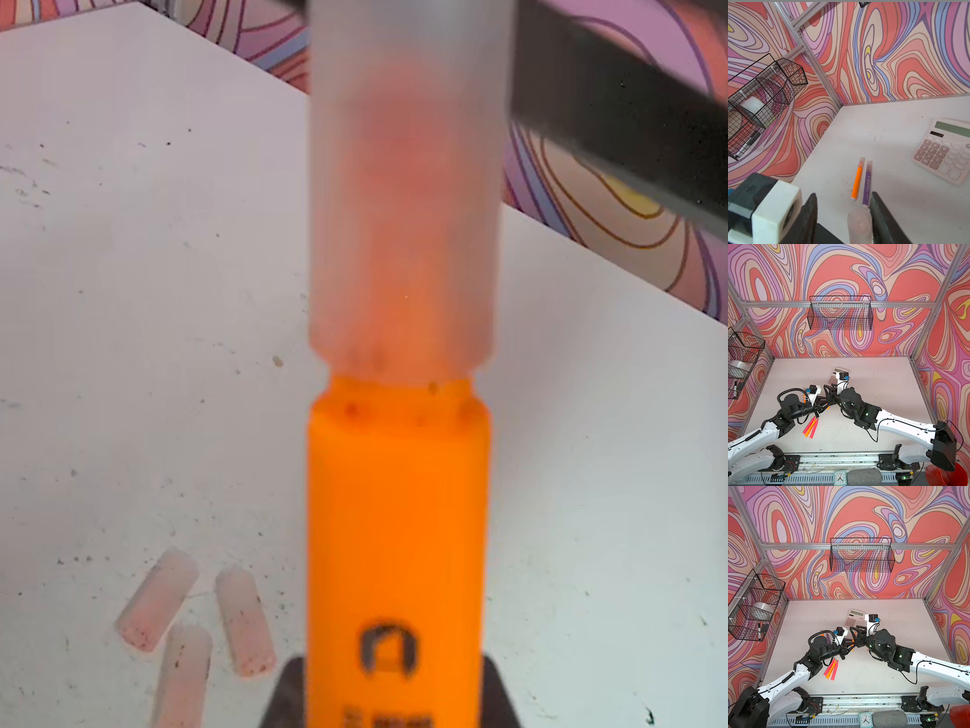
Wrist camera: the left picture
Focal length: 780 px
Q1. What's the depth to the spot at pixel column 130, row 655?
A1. 32.2 cm

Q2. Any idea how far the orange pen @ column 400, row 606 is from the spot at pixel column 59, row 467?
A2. 33.7 cm

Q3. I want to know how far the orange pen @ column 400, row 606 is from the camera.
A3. 6.6 cm

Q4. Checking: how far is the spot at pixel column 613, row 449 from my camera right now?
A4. 49.5 cm

